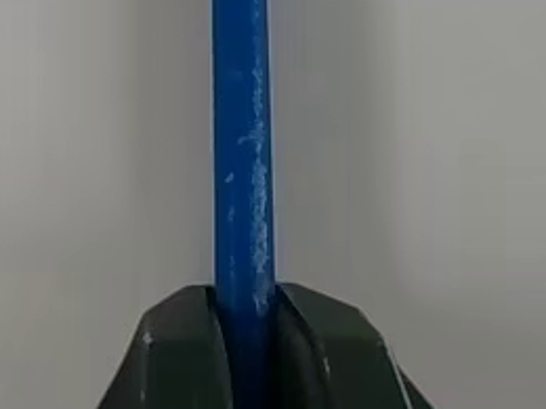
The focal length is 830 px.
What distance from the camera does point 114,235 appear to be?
108mm

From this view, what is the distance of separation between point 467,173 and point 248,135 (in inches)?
1.22

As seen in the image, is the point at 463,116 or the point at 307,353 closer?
the point at 307,353

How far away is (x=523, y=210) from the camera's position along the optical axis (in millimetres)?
107

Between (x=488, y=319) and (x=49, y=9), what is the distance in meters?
0.071

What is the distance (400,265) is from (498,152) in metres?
0.019

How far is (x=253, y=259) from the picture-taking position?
0.293 feet

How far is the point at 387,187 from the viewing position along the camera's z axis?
0.107 meters

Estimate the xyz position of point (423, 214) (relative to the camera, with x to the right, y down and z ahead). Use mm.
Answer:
(18, 1, 106)

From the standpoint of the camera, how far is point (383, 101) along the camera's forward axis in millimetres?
108

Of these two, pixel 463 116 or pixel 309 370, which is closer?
pixel 309 370

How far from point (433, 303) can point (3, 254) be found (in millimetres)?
56

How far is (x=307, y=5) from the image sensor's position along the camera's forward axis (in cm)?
10.9

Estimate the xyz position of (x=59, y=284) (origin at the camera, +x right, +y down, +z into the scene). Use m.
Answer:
(-0.028, 0.011, 0.107)

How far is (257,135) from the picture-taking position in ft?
0.303

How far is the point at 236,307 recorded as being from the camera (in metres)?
0.088

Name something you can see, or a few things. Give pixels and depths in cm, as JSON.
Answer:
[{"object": "blue cutter", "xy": [238, 53], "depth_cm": 9.5}]

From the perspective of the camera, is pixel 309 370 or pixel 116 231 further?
pixel 116 231
